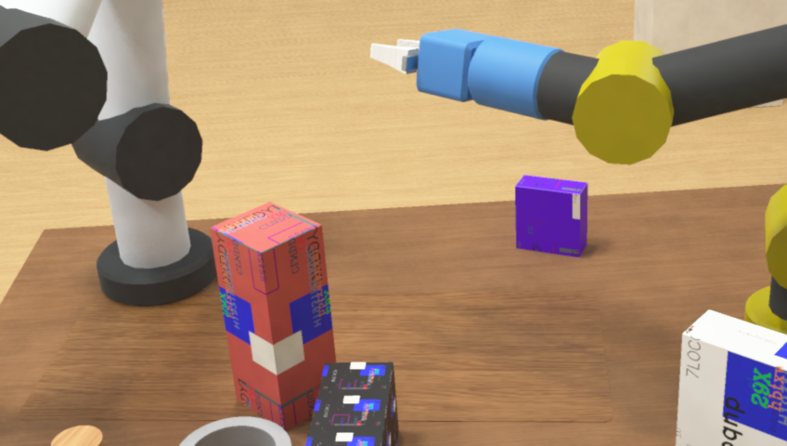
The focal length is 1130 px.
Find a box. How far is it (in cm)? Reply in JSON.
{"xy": [551, 216], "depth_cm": 129.1}
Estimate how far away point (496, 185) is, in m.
3.08
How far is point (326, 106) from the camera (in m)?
3.71
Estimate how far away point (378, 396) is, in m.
0.96
